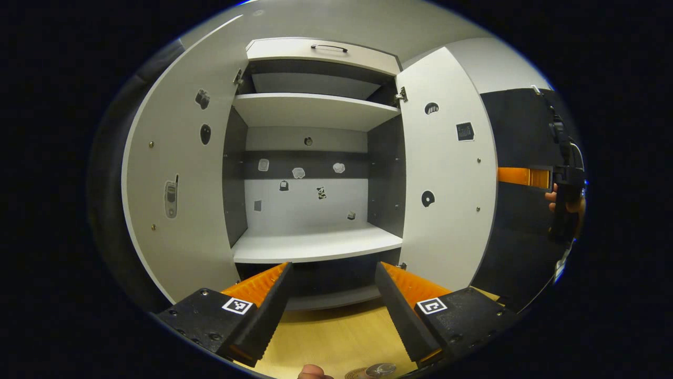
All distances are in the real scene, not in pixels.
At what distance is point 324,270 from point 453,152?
582 mm

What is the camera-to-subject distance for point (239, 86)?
0.31 metres

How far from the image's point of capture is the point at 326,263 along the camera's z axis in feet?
2.00

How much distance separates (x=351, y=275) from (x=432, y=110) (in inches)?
24.18

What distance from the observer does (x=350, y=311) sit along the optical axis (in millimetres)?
432

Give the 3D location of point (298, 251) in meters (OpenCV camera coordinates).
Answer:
(-0.088, 0.163, 0.379)

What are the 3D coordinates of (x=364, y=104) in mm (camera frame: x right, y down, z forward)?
(84, -283, 411)

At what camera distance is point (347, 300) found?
381mm

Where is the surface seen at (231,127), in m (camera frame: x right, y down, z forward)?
(-0.277, -0.198, 0.354)

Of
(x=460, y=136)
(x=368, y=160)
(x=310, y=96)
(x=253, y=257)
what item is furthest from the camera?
(x=368, y=160)

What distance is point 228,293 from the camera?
0.236 feet

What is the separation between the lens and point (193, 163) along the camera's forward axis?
0.18 m

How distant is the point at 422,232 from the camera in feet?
1.15

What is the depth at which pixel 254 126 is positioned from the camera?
1.797 feet

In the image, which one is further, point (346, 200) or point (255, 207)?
point (346, 200)

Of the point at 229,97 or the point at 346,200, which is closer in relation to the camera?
the point at 229,97

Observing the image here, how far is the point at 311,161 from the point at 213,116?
428mm

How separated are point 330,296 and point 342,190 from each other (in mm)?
438

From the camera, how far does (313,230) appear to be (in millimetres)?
584

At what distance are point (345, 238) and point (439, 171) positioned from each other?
0.33 m

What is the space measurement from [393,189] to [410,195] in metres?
0.11

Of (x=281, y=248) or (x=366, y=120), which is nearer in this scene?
(x=281, y=248)

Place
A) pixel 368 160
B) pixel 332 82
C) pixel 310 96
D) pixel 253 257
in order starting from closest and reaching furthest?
pixel 253 257, pixel 310 96, pixel 332 82, pixel 368 160
